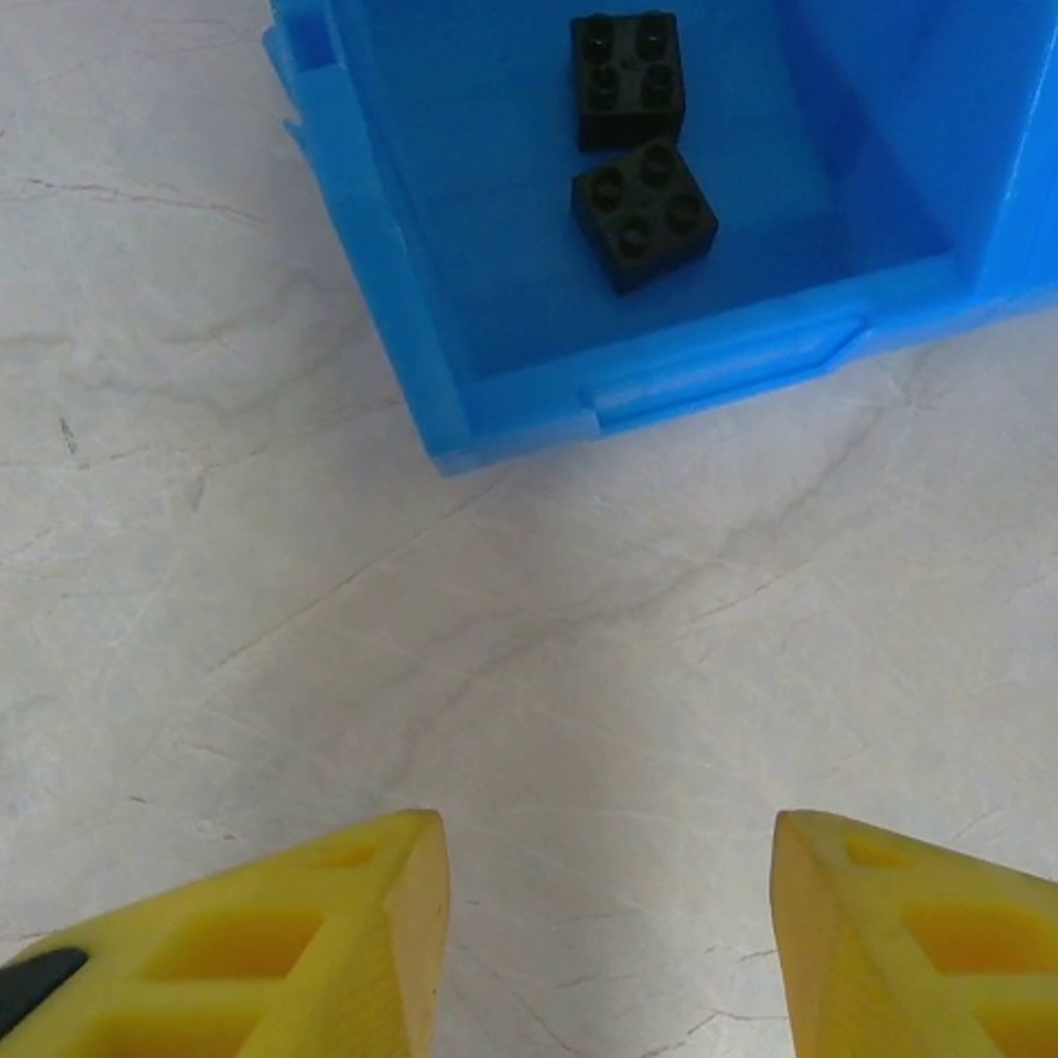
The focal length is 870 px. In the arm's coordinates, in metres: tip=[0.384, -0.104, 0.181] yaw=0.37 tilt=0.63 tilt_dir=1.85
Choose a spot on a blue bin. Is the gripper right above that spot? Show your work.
Blue bin: pixel (920, 166)
Where the gripper would land: (570, 747)
Gap right in the image ~ 0.087 m
Gap up in the image ~ 0.147 m
Image right, in the arm's axes = (cos(yaw), sin(yaw)) = (cos(0.37), sin(0.37)) = (0.932, 0.362)
Image up, in the arm's axes = (-sin(yaw), cos(yaw)) = (-0.362, 0.932)
Move = gap right * image right + gap up * image up = 0.087 * (0.932, 0.362) + 0.147 * (-0.362, 0.932) = (0.028, 0.168) m
New position = tip + move = (0.384, -0.104) + (0.028, 0.168) = (0.412, 0.064) m
Length of the move = sqrt(0.028**2 + 0.168**2) = 0.170 m
Lined up (within 0.02 m)? 0.170 >= 0.02, so no
